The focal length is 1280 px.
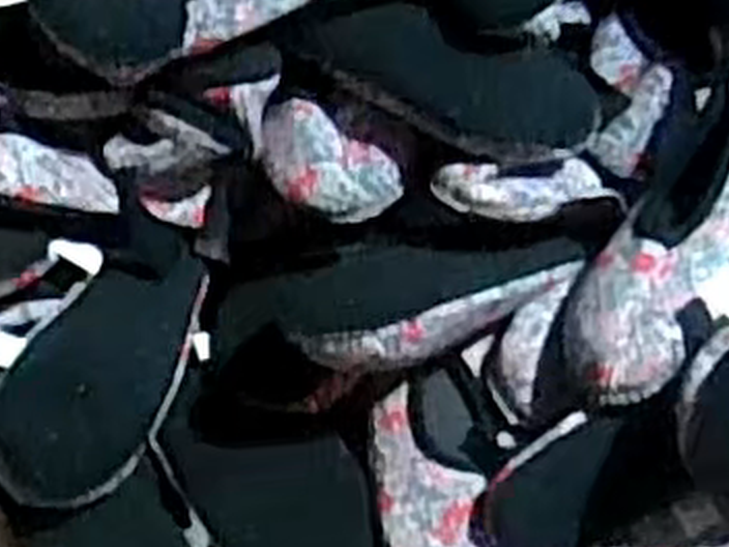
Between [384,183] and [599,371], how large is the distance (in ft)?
0.60

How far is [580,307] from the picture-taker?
0.73 metres

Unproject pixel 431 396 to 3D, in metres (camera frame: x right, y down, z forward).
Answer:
(0.040, 0.073, 0.765)

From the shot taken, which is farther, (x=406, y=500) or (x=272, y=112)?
(x=272, y=112)

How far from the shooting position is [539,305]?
76.8cm

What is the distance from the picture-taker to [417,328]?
69.8 cm

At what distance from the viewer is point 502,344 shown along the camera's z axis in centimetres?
76.4

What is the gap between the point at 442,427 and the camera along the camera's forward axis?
742mm

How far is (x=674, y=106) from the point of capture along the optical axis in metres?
0.78

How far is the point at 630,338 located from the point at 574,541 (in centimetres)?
11.4

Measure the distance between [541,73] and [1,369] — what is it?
14.75 inches

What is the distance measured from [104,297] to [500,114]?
0.27m

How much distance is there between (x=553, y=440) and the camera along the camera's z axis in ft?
2.30

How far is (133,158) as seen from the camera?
79.0 cm

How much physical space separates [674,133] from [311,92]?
0.748 feet

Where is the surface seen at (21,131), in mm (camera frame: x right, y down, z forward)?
(-209, -86, 773)

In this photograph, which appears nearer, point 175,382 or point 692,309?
point 692,309

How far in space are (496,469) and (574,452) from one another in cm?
4.5

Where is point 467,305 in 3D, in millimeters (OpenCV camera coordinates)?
(57, 18, 721)

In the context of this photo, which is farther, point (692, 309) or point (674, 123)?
point (674, 123)

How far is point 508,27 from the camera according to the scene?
2.489 ft
